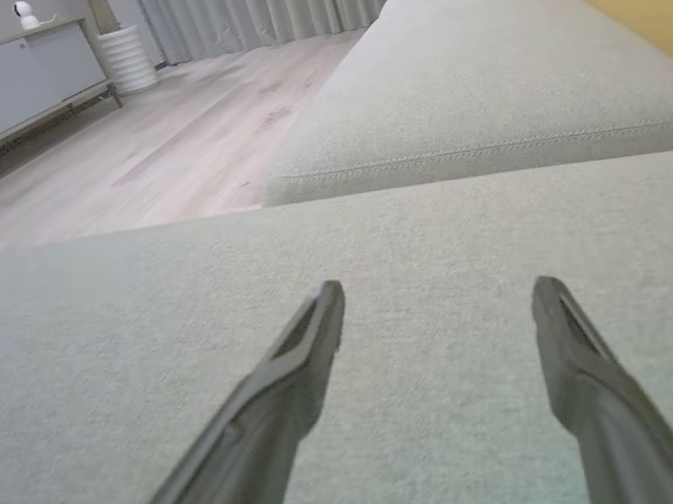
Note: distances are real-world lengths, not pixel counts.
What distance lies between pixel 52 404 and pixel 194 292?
0.286 ft

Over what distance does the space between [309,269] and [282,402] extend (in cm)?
20.6

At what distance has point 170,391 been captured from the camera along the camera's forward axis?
0.232m

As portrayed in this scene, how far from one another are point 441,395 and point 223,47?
3970 mm

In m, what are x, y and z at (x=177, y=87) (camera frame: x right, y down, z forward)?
(-0.931, -0.983, 3.045)

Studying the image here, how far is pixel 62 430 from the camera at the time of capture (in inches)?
9.23

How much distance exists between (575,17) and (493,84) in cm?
34.5

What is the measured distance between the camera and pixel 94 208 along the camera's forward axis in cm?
163.4

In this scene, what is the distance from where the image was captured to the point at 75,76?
2.658m

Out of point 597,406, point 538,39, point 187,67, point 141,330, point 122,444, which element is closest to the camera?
point 597,406

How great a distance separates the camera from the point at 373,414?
0.185 meters

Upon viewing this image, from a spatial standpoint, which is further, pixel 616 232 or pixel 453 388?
pixel 616 232

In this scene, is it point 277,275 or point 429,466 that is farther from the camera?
point 277,275

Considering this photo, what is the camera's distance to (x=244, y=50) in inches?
145.30

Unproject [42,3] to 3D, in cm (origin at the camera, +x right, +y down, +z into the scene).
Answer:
(-161.7, -138.7, 291.9)

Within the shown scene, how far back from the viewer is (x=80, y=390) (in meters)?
0.253

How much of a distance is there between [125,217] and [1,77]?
4.269 feet

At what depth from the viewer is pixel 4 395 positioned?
0.891 ft

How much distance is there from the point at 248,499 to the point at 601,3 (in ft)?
4.041

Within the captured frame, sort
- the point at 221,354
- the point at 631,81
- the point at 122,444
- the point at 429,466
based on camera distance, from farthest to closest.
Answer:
the point at 631,81, the point at 221,354, the point at 122,444, the point at 429,466

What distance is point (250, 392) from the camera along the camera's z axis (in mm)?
80

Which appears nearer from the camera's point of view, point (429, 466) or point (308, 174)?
point (429, 466)

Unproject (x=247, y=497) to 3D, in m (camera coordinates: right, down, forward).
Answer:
(-0.012, 0.033, 0.065)
